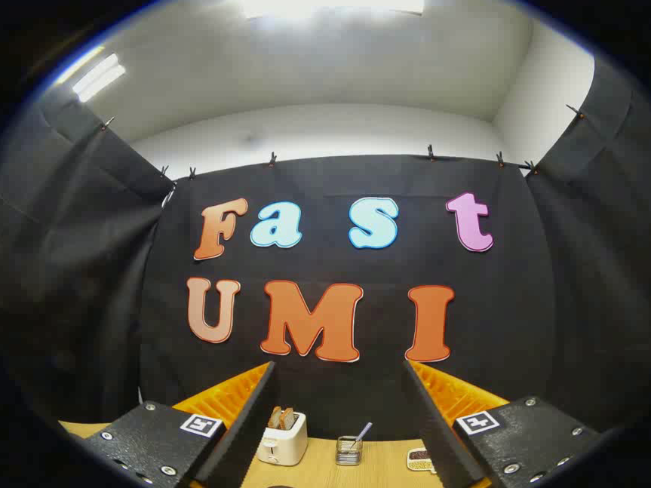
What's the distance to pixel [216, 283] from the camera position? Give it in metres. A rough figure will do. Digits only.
0.93
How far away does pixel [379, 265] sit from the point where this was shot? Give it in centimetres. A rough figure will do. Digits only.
82
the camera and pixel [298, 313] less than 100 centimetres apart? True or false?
True.
